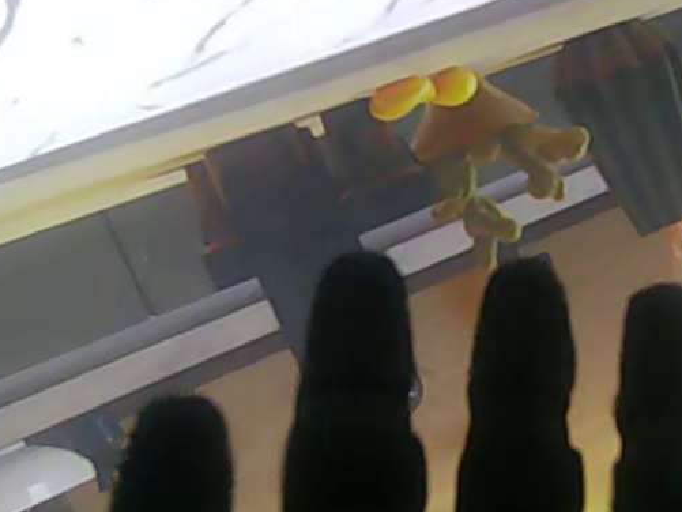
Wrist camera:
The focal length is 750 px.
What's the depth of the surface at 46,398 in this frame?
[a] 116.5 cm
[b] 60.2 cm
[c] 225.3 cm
b

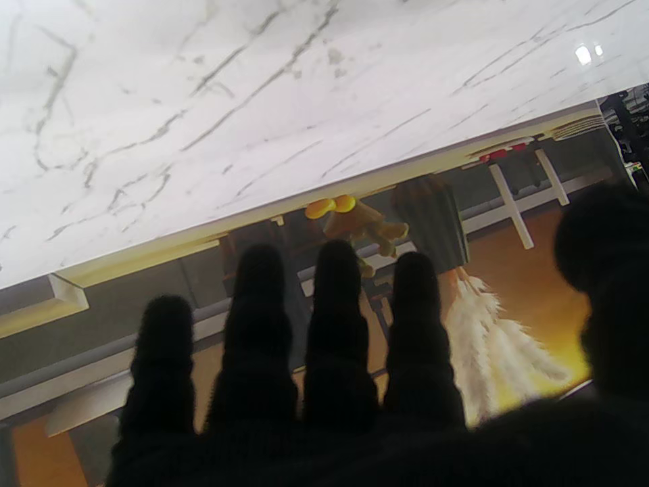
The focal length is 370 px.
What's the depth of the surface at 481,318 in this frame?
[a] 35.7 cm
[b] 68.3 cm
b

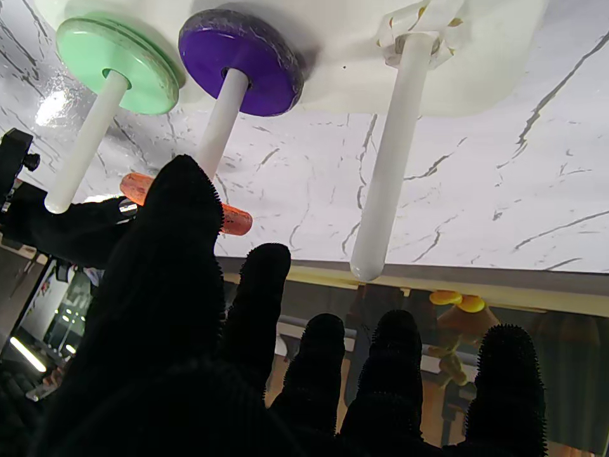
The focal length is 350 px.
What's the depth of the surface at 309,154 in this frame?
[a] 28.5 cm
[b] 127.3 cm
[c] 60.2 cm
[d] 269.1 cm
a

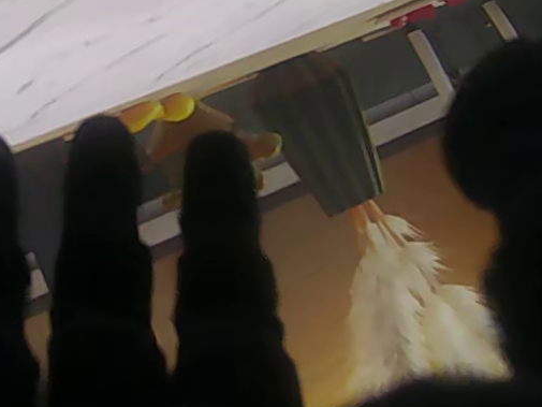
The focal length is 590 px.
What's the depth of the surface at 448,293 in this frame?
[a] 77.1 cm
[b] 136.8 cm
a

